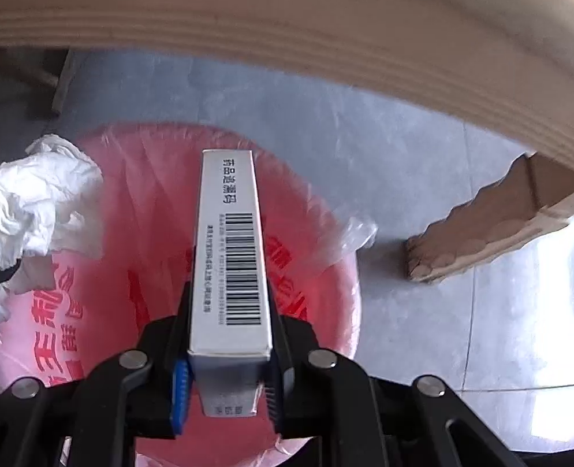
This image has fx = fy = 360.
Relative to the camera, the surface at x=401, y=343 sits at a depth of 50 centimetres.
From where the picture was taken, the surface at x=87, y=118 is about 52 centimetres away.
The surface at x=366, y=259 lies at roughly 53 centimetres from the camera.
The Euclidean distance from the surface at x=288, y=137 to the surface at x=366, y=259 measures 23 centimetres.
Looking through the camera, the surface at x=140, y=66 is about 57 centimetres away.
Seen from the camera, the surface at x=305, y=202 lies at a depth of 24 centimetres.
